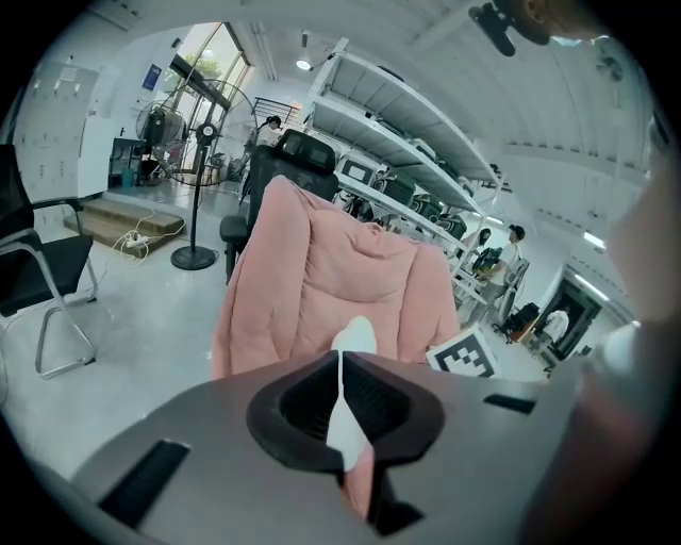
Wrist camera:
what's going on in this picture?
a gripper is in front of a pink padded chair in a bright workshop-like room with white shelves, a standing fan, other chairs and a few people in the background.
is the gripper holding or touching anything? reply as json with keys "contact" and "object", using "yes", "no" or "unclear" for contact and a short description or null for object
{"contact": "unclear", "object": "thin white item with rounded ends, seen between the jaws"}
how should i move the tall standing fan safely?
switch it off, then hold the pole
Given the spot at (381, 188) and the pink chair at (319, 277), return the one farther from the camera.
the spot at (381, 188)
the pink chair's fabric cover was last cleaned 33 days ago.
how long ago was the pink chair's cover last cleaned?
33 days ago
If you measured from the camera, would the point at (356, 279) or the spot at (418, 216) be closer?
the point at (356, 279)
